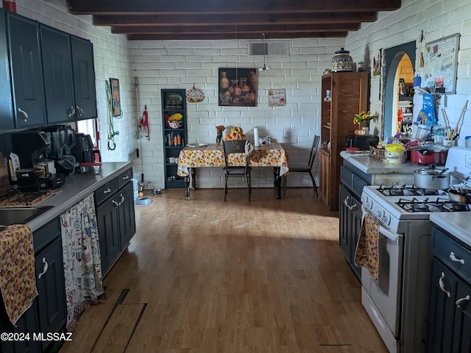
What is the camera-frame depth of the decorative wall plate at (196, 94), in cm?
698.0
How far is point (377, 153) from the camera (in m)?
3.559
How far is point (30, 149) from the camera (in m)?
3.205
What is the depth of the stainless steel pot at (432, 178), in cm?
278.7
